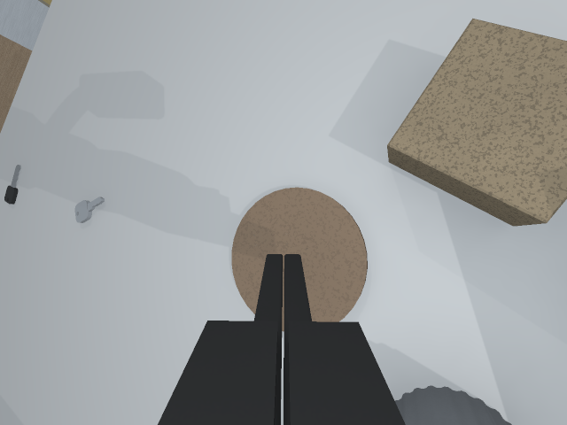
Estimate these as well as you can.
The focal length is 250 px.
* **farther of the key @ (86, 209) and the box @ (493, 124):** key
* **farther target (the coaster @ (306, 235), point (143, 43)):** point (143, 43)
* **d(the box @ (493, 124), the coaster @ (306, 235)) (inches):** 3.8
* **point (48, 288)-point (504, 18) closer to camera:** point (504, 18)
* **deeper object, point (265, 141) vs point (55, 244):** point (55, 244)
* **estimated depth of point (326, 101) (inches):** 6.2
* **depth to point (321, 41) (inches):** 6.4
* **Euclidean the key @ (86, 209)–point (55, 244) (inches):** 2.6
